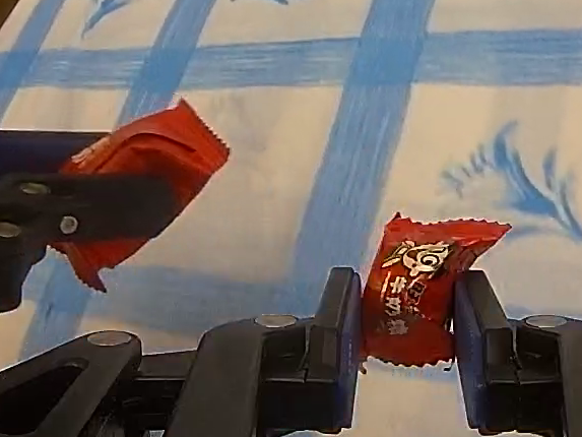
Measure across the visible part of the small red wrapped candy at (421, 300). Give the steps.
True size ≈ 3.0 cm
Opposite edges: (398, 366), (449, 221)
Size in pixels = √((449 − 398)² + (366 − 221)²) = 154 px
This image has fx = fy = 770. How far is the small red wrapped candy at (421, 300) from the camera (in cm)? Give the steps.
Depth = focal length × true size / size in pixels = 770 × 3.0 / 154 = 15.0 cm
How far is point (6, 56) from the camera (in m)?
0.413
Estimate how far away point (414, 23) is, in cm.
31.9
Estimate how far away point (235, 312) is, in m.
0.262
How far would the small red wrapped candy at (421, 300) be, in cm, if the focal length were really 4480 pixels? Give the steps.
Depth = focal length × true size / size in pixels = 4480 × 3.0 / 154 = 87.3 cm
